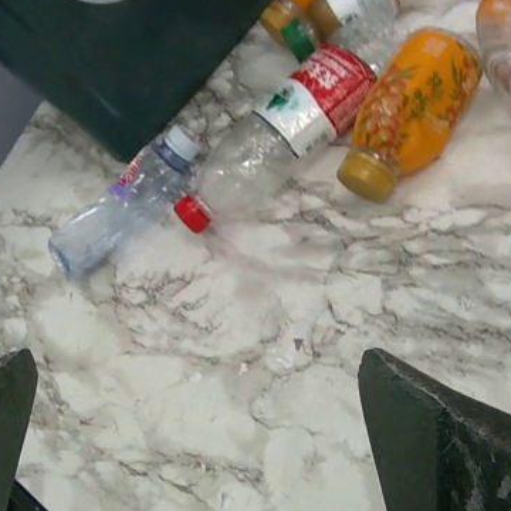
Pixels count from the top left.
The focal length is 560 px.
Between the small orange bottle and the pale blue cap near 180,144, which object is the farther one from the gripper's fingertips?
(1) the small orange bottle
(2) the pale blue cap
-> 2
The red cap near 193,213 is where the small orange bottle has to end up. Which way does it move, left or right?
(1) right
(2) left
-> 2
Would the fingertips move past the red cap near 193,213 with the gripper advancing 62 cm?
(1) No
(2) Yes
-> 2
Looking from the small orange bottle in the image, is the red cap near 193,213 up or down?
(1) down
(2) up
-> 1
